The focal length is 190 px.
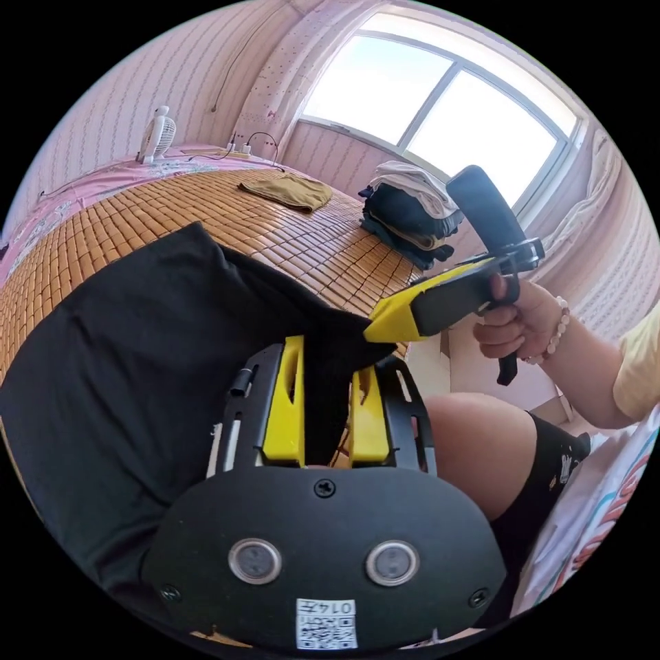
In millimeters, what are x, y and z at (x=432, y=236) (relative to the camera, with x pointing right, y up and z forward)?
(329, 331, 535)

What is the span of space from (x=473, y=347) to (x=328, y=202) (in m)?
1.638

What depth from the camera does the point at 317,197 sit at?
2.104ft

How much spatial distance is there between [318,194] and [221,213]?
453mm

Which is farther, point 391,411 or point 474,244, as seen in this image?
point 474,244

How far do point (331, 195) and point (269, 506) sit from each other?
0.978 metres

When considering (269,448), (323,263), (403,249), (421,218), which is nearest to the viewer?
(269,448)

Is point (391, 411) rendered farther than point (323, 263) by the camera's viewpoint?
No

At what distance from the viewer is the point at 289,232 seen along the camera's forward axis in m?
0.430

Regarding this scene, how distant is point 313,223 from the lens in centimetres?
51.8

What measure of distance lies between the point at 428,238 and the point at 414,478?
0.694 meters

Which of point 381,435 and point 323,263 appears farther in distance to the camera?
point 323,263

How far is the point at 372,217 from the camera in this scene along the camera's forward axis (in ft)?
2.098

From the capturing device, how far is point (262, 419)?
0.230 feet

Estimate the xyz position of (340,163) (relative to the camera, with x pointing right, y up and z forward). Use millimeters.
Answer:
(80, 1611, 1356)

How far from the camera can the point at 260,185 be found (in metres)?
0.538

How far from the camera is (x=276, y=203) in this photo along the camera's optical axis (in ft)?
1.704

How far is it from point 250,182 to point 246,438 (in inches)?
31.64

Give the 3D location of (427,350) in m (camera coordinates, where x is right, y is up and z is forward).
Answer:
(0.852, -0.111, 1.593)

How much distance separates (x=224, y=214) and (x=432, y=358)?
5.650 ft

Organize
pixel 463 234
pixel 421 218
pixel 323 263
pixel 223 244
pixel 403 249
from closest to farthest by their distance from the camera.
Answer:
pixel 223 244 < pixel 323 263 < pixel 421 218 < pixel 403 249 < pixel 463 234

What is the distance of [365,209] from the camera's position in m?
0.643

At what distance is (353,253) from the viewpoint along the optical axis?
19.56 inches
